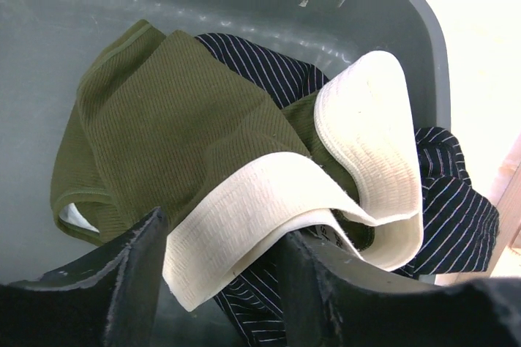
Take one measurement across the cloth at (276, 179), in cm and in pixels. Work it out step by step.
True size ≈ 20.3 cm
Endpoints: (58, 152), (421, 198)
Apparent size = √((421 - 58)² + (198 - 152)²) = 366 px
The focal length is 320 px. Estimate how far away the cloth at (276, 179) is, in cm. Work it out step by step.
Distance from the camera = focal length · true size / apparent size = 320 · 20.3 / 366 = 17.7 cm
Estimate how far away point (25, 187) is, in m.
0.223
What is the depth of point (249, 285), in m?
0.159
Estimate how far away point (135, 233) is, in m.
0.110
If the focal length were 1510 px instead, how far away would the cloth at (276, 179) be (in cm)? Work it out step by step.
Distance from the camera = focal length · true size / apparent size = 1510 · 20.3 / 366 = 83.8 cm
